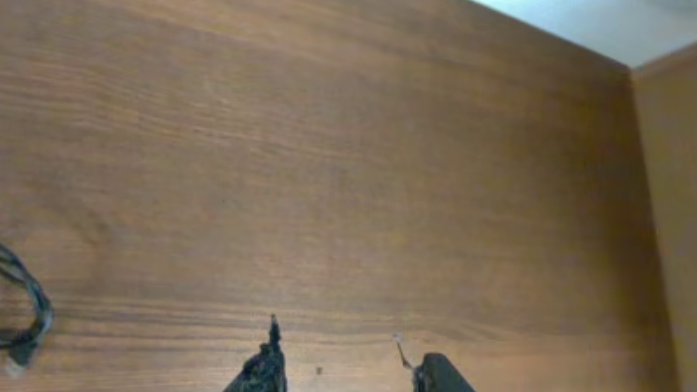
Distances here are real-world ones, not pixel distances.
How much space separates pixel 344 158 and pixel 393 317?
0.163 meters

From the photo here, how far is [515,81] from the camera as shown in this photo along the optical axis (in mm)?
744

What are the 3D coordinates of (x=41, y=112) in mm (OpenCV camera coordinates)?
(-225, -61, 420)

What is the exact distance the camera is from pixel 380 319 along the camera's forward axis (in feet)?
1.797

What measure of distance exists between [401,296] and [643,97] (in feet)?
2.003

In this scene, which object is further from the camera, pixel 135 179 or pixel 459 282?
pixel 459 282

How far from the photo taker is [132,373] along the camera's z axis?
419mm

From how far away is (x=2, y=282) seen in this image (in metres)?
0.386

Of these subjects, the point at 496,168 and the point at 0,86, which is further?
the point at 496,168

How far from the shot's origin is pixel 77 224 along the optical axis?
1.373ft

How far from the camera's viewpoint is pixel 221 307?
1.524ft

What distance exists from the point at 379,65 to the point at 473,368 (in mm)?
338

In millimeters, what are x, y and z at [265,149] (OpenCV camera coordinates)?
(-75, -42, 516)

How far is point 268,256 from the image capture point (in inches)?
19.53

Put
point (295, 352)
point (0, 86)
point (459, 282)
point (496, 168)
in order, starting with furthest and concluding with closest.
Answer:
point (496, 168), point (459, 282), point (295, 352), point (0, 86)

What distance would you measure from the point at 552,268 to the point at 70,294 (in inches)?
21.27

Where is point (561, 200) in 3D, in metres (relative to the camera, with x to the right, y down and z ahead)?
(0.282, 0.006, 0.746)

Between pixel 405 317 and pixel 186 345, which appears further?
pixel 405 317

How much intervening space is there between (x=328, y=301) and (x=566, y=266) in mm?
359

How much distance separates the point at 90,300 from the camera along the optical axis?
0.413m

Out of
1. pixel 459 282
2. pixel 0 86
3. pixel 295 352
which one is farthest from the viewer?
pixel 459 282

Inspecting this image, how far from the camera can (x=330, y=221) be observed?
53.9 cm

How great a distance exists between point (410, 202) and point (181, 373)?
28.2 centimetres
